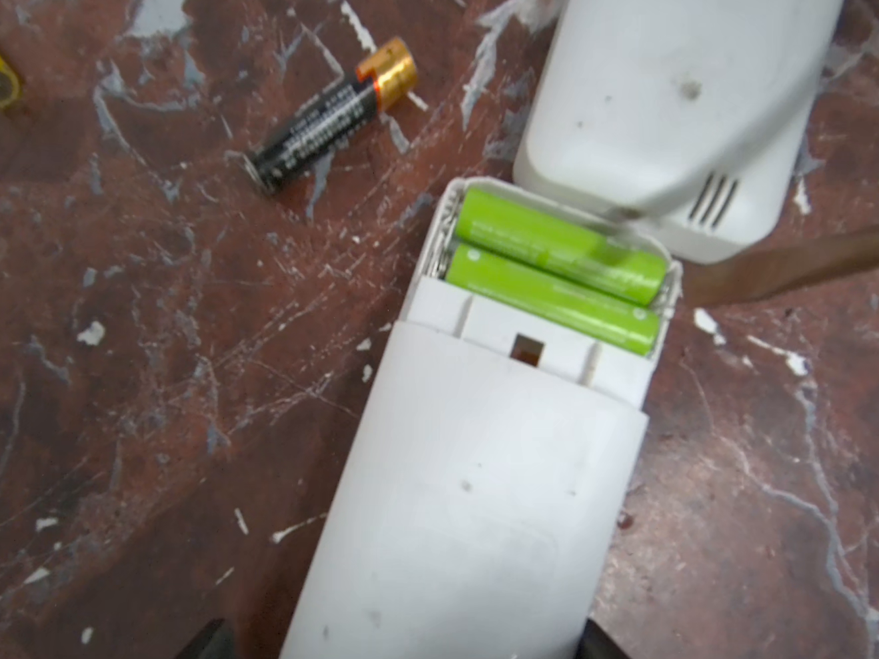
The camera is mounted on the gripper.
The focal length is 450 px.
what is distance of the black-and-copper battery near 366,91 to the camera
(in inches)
3.8 in.

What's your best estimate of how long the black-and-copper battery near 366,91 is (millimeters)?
42 mm.

